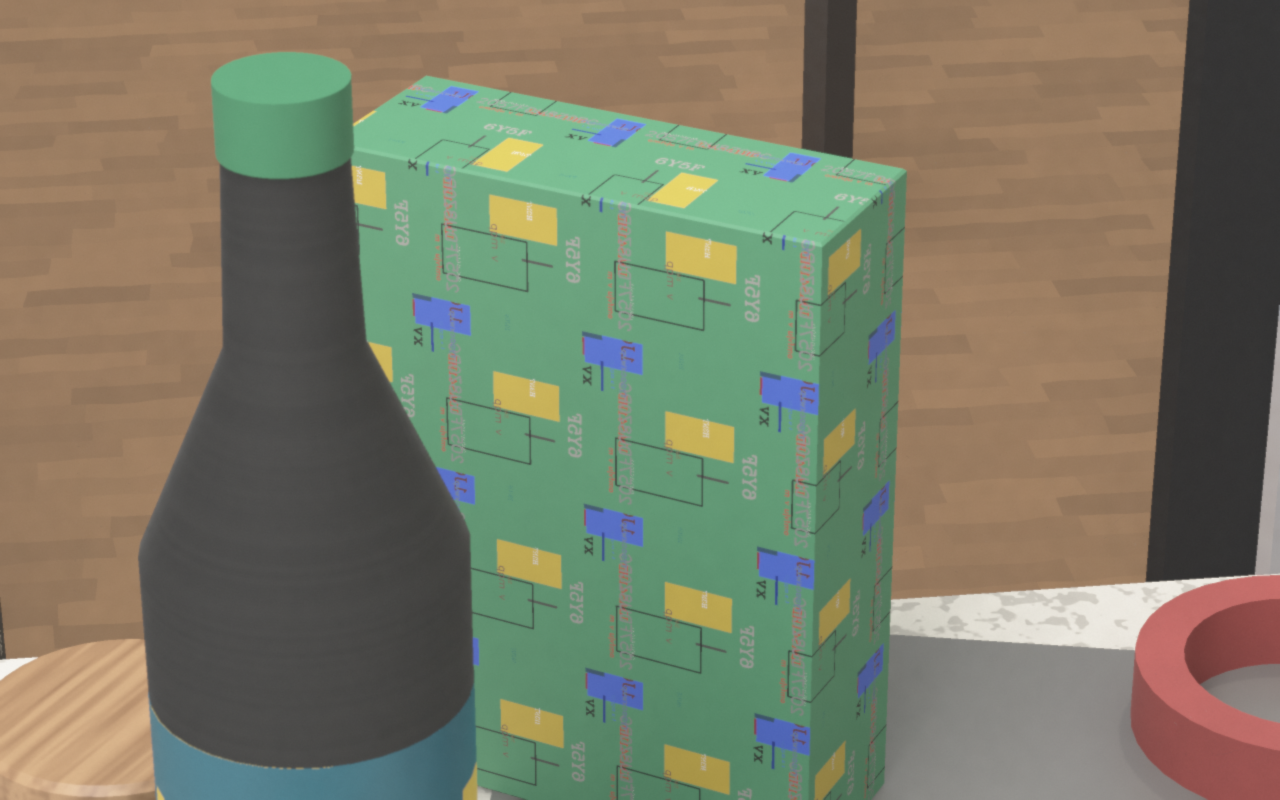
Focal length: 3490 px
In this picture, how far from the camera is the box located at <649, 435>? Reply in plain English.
Somewhere near 96.2cm.
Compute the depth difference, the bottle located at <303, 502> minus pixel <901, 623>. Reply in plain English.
Close to -37.0cm.
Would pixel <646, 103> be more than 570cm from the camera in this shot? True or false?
false
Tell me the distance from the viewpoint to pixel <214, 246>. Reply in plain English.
364.7cm, roughly.
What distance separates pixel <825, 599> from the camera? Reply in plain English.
Depth: 96.8cm.
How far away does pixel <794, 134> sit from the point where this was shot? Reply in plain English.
391.4cm or so.
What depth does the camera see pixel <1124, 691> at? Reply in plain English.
I'd estimate 109.4cm.
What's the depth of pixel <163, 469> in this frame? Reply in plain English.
Roughly 320.9cm from the viewpoint.
